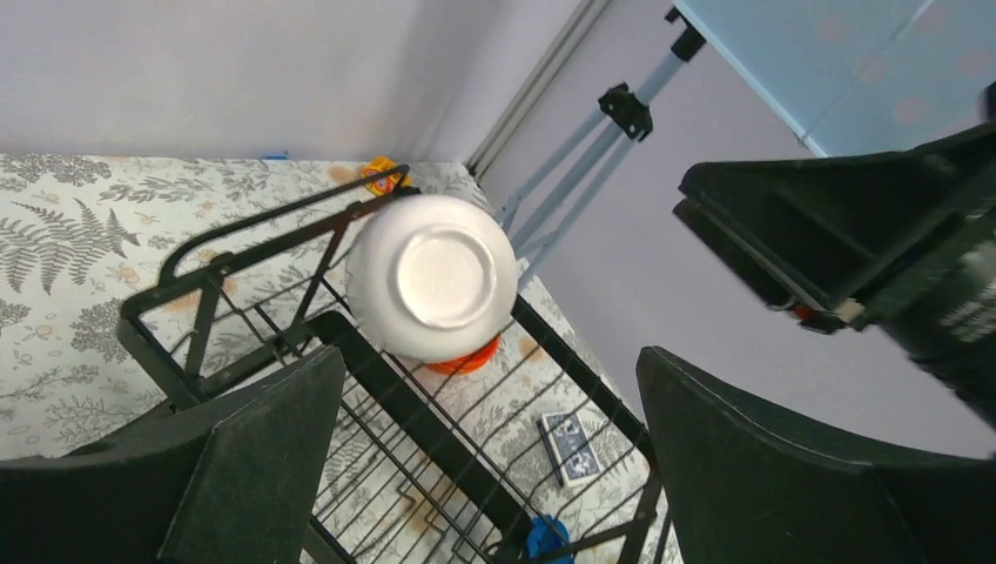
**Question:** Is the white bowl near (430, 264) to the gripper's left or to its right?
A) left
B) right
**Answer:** A

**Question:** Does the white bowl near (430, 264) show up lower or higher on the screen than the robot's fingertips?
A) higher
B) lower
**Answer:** A

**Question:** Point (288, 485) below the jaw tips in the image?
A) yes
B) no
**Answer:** A

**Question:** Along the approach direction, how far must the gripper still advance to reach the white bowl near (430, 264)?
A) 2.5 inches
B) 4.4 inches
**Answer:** B

